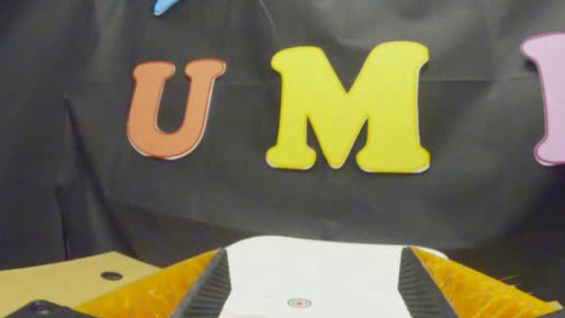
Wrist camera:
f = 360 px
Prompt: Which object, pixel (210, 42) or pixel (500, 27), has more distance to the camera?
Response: Pixel (210, 42)

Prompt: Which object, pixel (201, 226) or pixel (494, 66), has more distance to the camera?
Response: Pixel (201, 226)

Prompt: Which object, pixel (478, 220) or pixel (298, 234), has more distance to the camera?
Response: Pixel (298, 234)

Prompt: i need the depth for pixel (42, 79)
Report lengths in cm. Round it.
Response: Approx. 96 centimeters

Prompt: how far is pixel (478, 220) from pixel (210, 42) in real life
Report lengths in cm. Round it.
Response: Approx. 83 centimeters

